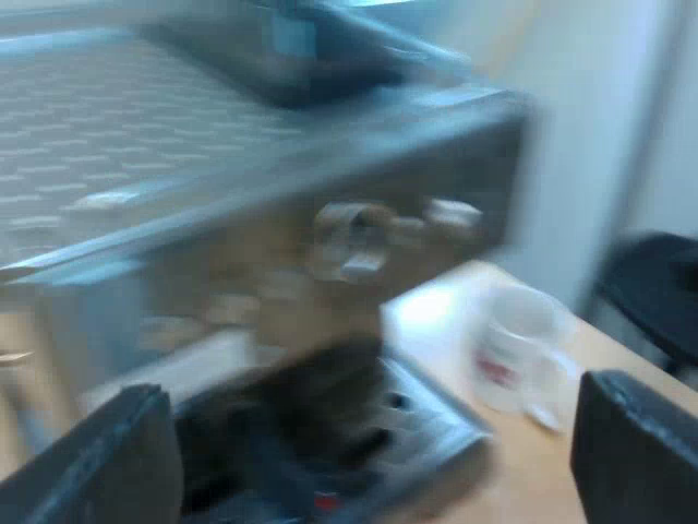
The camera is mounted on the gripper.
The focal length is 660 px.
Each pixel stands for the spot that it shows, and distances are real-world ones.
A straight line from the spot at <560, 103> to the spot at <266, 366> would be 1202 millimeters long.
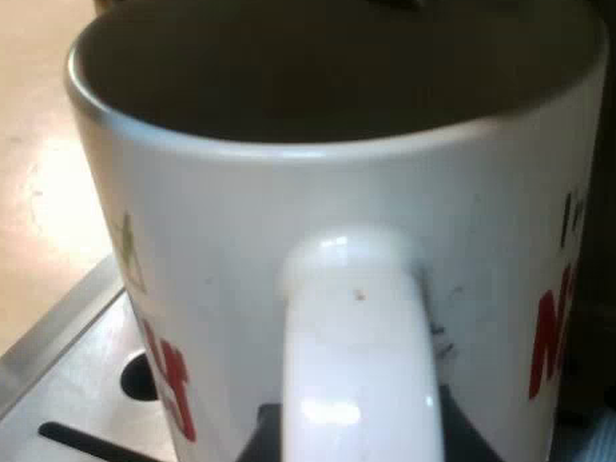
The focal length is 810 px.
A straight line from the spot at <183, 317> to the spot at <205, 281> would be 11 millimeters long.
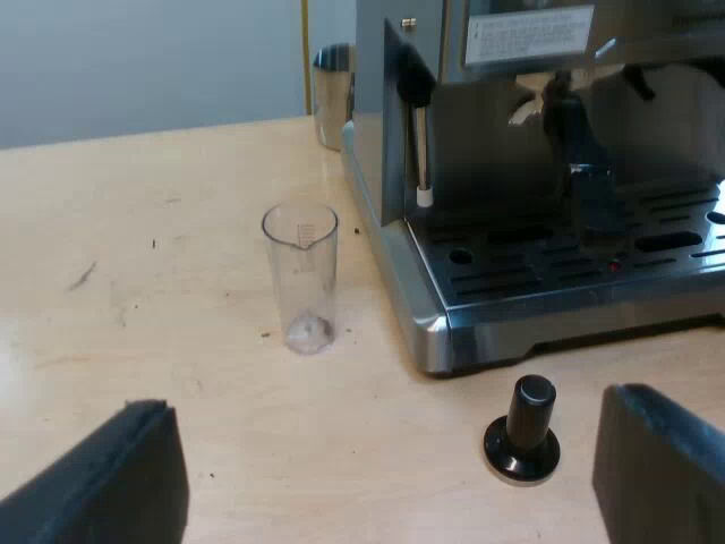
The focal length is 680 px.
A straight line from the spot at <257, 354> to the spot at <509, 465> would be 204 millimeters long.
